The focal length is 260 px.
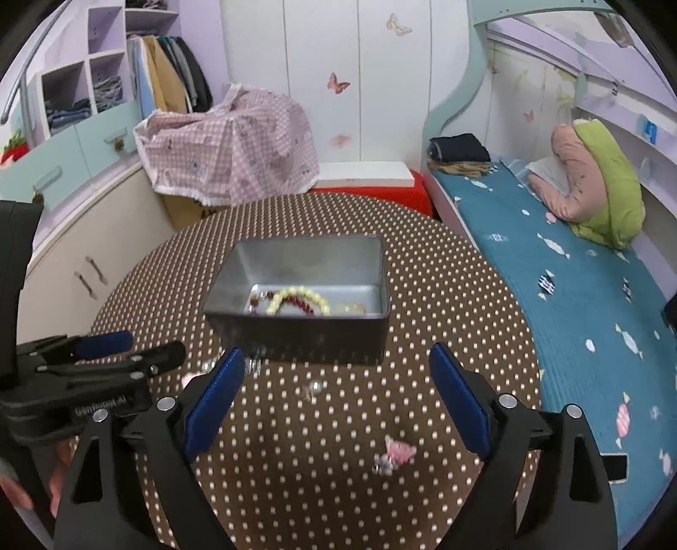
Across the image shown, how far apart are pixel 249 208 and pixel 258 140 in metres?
0.582

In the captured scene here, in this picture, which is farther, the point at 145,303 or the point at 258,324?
the point at 145,303

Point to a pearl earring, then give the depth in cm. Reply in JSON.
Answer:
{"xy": [315, 387], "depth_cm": 20.0}

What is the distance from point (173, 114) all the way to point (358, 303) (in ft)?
3.735

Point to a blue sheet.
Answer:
[571,296]

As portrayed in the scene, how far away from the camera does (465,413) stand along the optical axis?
2.84 inches

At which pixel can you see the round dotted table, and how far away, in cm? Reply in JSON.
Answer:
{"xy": [444, 305], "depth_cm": 25.8}

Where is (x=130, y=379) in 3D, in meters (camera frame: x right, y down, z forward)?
(-0.092, 0.044, 0.086)

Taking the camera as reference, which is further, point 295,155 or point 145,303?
point 295,155

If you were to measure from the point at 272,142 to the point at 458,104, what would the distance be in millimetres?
1091

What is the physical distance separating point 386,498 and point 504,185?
4.857 feet

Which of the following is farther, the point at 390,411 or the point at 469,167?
the point at 469,167

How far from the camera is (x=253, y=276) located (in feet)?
0.924

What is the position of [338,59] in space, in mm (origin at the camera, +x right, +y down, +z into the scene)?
(25, -1222, 1054)

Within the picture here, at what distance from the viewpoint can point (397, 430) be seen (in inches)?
6.84

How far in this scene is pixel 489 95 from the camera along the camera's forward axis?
1058 millimetres

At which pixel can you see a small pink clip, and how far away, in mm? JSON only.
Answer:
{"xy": [395, 455], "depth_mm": 157}

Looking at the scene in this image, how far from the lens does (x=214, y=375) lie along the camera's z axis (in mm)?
88

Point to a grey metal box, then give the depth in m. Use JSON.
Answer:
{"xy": [296, 334], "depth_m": 0.191}

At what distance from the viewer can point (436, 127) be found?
49.69 inches

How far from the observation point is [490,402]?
67 millimetres

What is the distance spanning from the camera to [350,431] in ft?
0.581

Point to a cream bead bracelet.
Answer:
[300,294]
